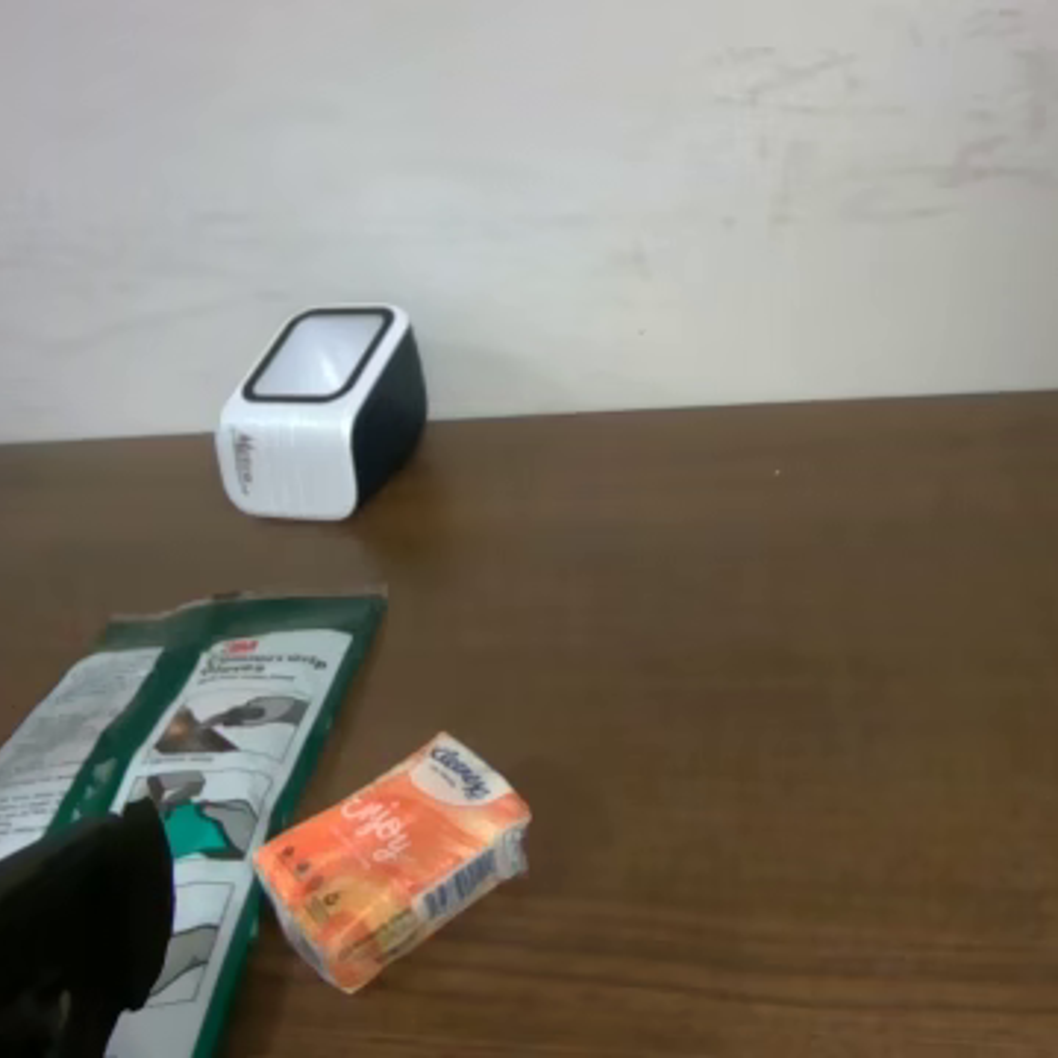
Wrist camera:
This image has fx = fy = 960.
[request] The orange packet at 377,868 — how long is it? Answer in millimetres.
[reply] Approximately 76 mm.
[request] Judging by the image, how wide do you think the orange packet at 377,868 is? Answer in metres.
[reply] About 0.048 m.
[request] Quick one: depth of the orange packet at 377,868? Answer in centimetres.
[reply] Roughly 28.3 cm from the viewpoint.
